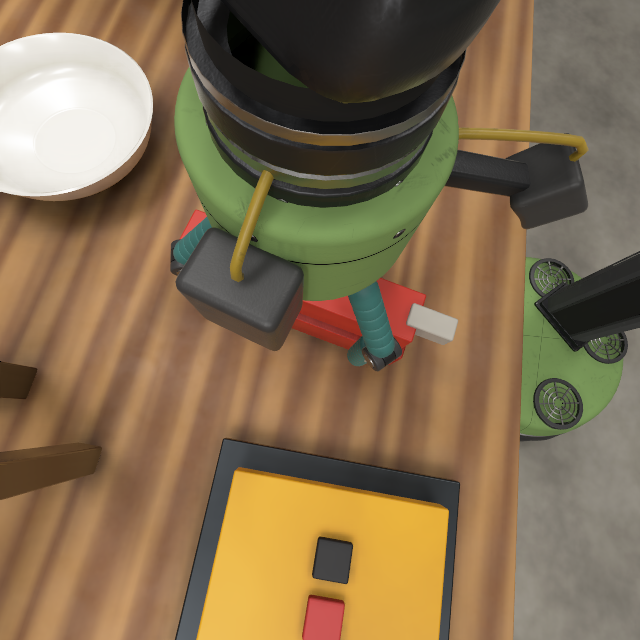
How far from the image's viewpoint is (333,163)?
0.257ft

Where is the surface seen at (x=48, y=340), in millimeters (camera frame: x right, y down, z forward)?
(-267, 20, 357)

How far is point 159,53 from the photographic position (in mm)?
454

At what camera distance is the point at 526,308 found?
1.06m

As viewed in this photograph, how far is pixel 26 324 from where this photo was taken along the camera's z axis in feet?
1.18

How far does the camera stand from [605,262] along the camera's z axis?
139.0cm

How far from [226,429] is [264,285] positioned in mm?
280

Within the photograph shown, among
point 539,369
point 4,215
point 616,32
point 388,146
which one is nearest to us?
point 388,146

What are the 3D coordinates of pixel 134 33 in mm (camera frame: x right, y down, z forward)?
(-235, -363, 460)

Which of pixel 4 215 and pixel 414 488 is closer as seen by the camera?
pixel 414 488

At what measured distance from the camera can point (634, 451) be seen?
3.981 ft

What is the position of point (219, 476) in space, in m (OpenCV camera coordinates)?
(-0.088, 0.137, 0.319)

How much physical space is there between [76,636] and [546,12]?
8.392 feet

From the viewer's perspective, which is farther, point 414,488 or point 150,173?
point 150,173

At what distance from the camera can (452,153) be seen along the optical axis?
0.10 metres

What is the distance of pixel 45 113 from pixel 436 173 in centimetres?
50.2

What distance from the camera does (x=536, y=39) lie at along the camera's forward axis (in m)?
1.67

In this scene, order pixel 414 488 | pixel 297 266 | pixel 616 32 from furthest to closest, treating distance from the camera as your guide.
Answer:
pixel 616 32, pixel 414 488, pixel 297 266

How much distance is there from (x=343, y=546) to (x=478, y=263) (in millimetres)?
314

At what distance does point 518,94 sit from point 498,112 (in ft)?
0.14

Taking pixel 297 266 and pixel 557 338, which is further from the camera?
pixel 557 338

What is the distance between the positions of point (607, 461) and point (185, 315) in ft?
4.74

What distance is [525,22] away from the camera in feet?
1.67
